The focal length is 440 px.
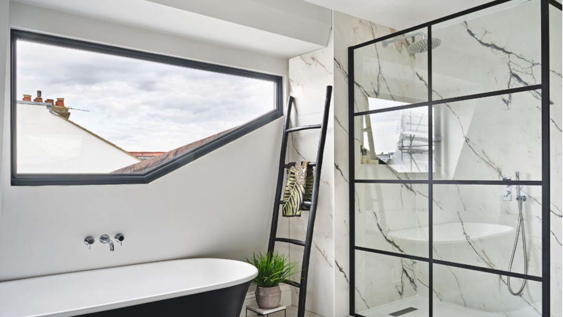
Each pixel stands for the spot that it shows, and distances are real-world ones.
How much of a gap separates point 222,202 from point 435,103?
1.77 metres

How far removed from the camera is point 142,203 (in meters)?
3.15

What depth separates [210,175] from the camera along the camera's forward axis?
11.4 ft

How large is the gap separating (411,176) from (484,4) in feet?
4.00

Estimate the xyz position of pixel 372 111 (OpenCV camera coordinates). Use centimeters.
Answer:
(73, -38, 350)

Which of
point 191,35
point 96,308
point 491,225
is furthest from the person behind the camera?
point 191,35

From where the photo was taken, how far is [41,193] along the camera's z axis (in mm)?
2760

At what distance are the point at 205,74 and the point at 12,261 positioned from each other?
1.91m

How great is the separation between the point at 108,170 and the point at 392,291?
2277 millimetres

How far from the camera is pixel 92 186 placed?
2.96m

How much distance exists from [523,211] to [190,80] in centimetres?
253

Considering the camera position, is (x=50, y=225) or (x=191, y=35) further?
(x=191, y=35)

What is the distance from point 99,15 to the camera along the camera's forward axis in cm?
293

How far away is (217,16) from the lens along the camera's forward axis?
9.80ft

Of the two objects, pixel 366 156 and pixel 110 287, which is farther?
pixel 366 156

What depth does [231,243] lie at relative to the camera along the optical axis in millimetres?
3598

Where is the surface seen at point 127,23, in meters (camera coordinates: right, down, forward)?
(-1.09, -0.95, 3.09)

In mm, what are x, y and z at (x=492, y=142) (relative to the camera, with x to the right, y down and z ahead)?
(1297, -99, 2701)

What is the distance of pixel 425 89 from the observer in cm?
309

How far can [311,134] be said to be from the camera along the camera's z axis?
3.73m

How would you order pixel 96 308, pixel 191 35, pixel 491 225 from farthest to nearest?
pixel 191 35 → pixel 491 225 → pixel 96 308

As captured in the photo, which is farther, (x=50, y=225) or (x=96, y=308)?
(x=50, y=225)

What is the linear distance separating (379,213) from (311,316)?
3.32ft
